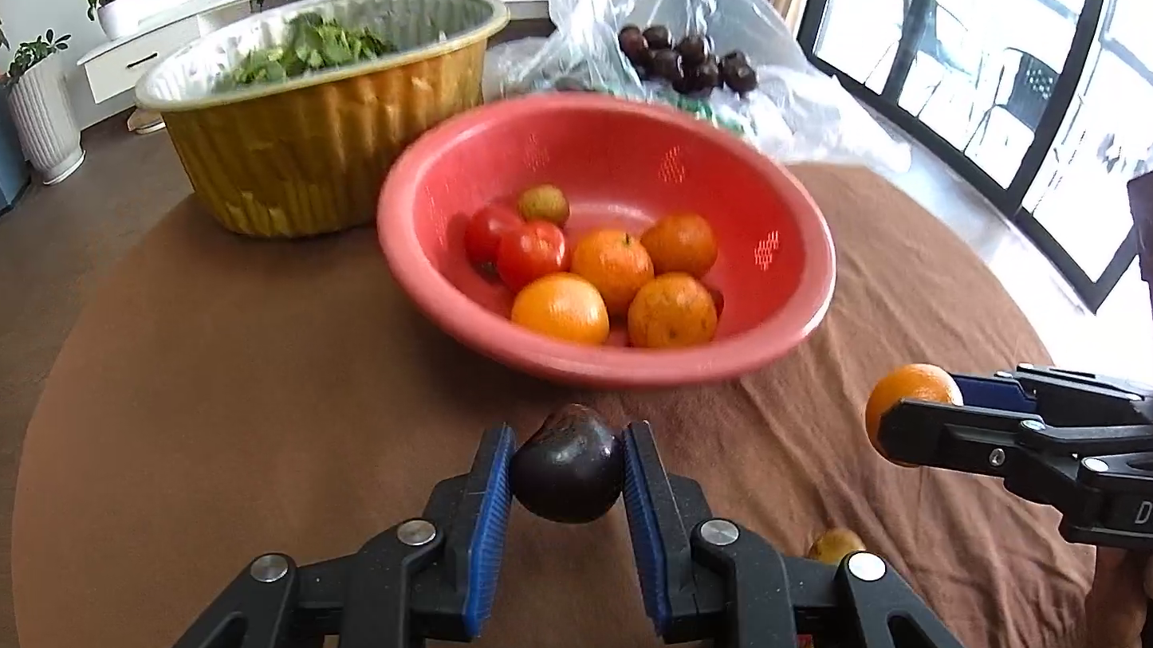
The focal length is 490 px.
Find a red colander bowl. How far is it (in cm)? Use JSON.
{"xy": [627, 164], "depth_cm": 27.6}
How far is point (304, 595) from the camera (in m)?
0.06
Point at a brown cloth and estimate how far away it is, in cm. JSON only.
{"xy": [242, 398], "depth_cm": 18.0}
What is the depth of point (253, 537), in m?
0.14
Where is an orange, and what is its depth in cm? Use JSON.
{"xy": [671, 312], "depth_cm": 19.2}
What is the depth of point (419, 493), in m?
0.17
